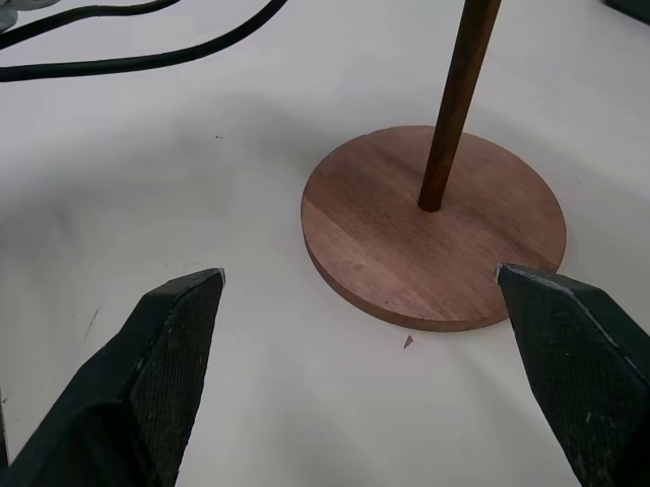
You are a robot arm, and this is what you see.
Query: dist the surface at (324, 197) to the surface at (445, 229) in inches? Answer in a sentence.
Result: The distance is about 2.7 in.
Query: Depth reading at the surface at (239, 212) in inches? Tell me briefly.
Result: 9.4 in.
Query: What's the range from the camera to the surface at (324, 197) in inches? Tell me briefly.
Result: Roughly 8.9 in from the viewpoint.
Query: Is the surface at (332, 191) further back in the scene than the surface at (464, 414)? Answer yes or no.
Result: yes
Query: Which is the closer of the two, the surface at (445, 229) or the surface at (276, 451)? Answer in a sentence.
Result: The surface at (276, 451) is closer to the camera.
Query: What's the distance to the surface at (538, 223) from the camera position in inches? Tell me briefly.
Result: Estimated at 8.3 in.
